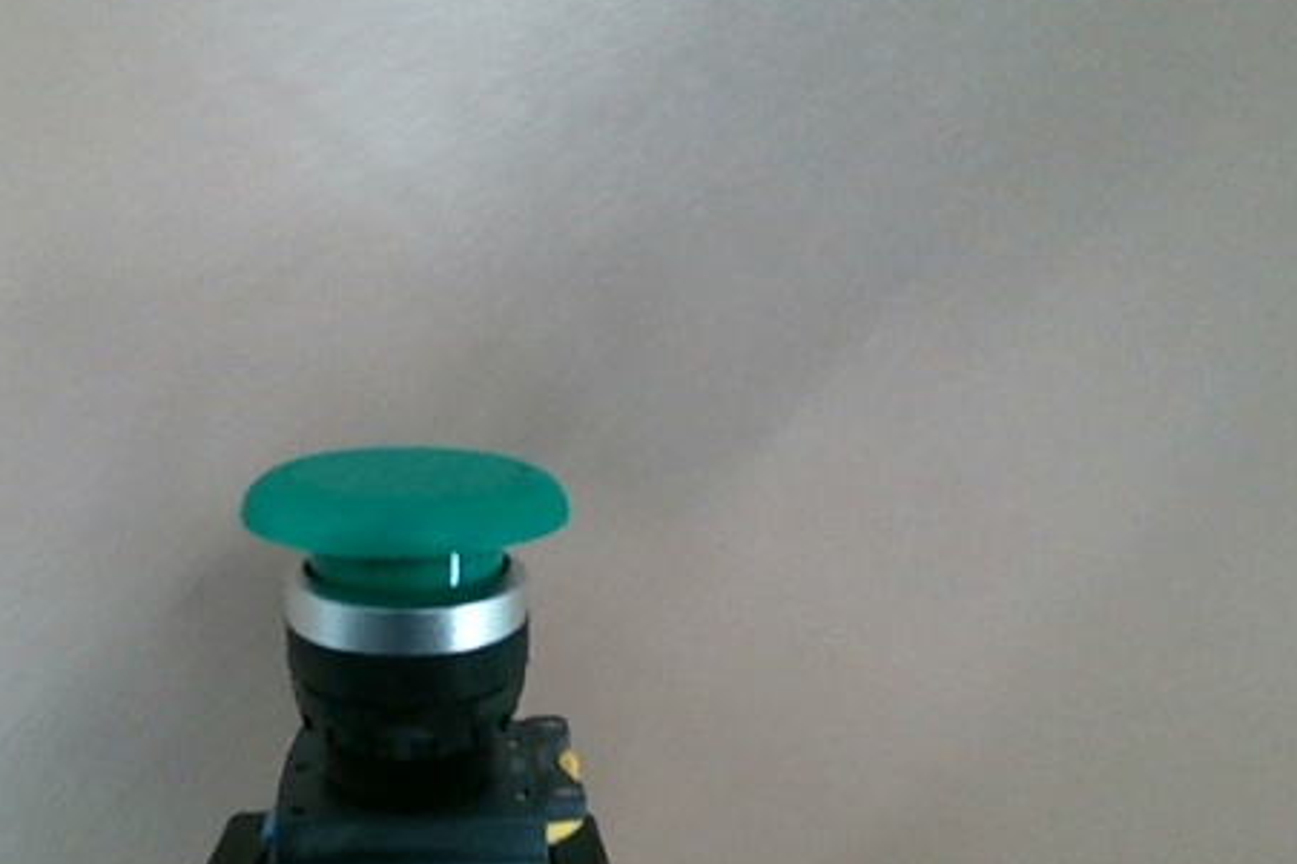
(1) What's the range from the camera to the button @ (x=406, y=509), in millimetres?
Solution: 126 mm
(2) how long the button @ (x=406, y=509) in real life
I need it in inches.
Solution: 1.4 in
